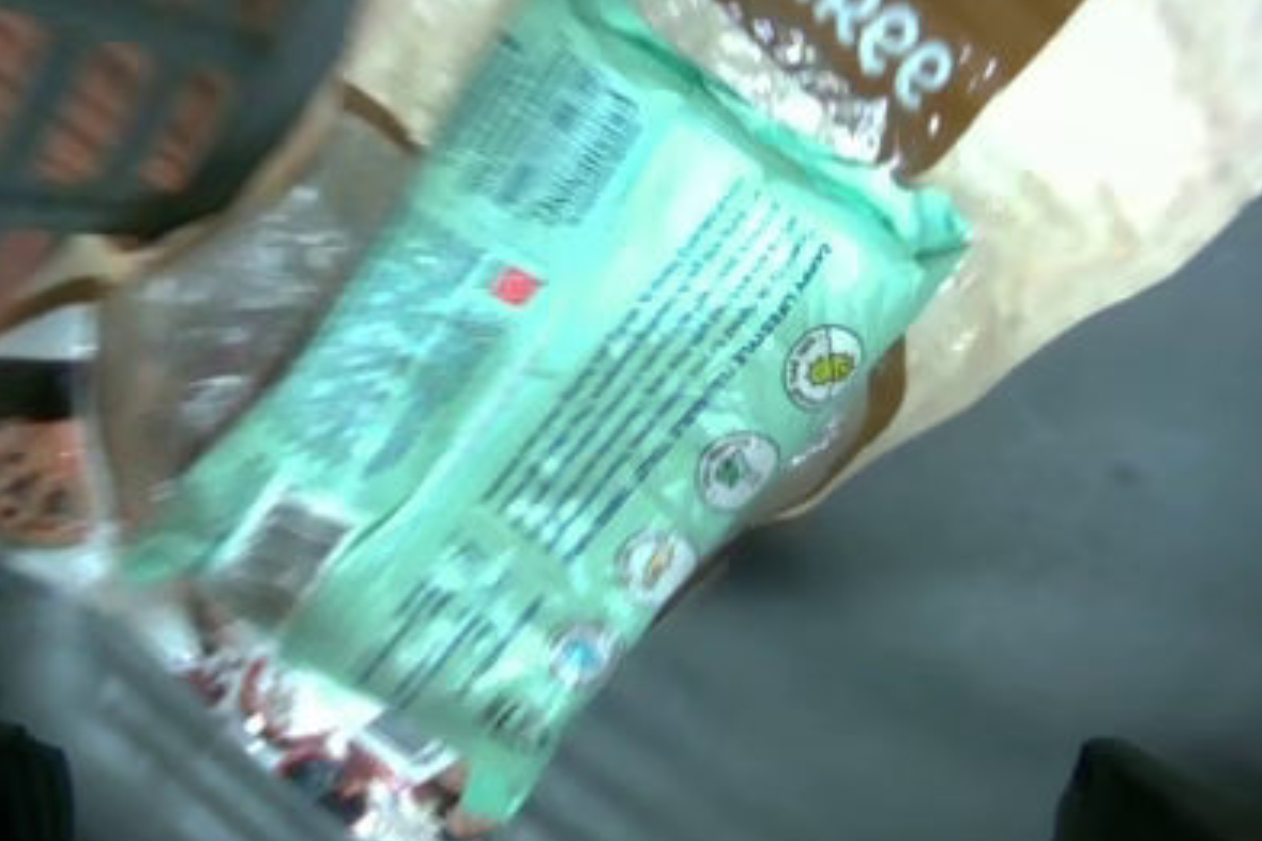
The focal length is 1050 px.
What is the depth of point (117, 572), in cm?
19.9
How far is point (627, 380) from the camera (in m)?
0.149
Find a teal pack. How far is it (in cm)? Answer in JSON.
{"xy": [647, 274], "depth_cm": 14.4}
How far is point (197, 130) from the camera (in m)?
0.190
